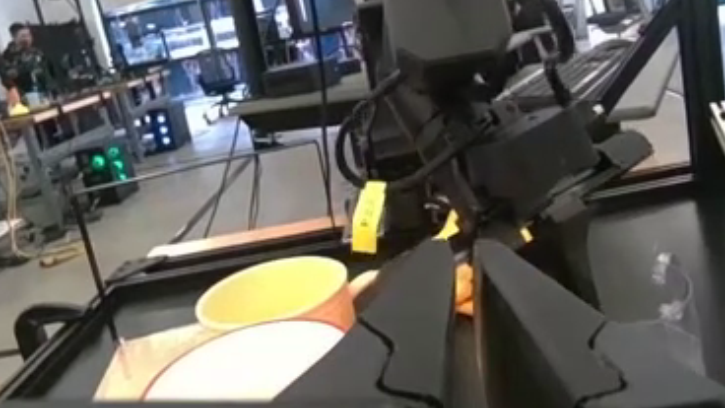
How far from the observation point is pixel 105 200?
4.804 m

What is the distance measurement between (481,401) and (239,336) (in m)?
0.225

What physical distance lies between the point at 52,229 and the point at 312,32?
403.0 cm

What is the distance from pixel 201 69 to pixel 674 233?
5296mm

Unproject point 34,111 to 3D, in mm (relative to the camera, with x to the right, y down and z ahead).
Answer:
(-2207, -631, 4406)

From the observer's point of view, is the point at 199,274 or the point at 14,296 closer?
the point at 199,274

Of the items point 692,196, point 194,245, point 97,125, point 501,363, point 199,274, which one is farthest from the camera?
point 97,125

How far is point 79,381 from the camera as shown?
0.613 metres

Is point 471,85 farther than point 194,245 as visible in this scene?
No

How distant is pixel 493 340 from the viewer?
0.294 ft

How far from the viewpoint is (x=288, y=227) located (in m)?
0.878

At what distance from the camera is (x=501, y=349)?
8.5 centimetres

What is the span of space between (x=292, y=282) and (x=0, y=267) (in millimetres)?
4456

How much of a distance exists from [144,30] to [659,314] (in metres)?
5.551

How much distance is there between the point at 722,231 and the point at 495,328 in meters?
0.612

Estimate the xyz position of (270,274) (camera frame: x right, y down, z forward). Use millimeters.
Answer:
(-55, 42, 395)

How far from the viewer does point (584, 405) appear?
5.9 centimetres

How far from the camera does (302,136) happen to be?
1.355m

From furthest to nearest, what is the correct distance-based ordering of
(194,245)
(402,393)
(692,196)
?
(194,245), (692,196), (402,393)

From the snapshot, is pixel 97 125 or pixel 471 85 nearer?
pixel 471 85

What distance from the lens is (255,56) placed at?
1.269 meters

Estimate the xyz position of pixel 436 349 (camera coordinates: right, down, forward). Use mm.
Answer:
(8, 15, 69)

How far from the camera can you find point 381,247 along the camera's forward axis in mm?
753
